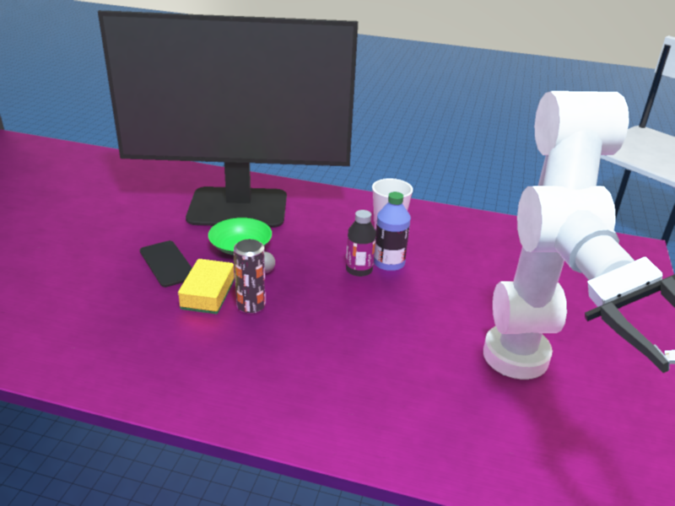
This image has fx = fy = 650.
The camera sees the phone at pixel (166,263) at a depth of 130 cm.
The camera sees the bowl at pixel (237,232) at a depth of 141 cm.
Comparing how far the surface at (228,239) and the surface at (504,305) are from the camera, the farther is the surface at (228,239).
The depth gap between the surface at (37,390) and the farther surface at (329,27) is 27 cm.
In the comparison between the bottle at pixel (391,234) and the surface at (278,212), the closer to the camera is the bottle at pixel (391,234).
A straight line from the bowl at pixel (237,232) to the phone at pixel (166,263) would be 18 cm long.
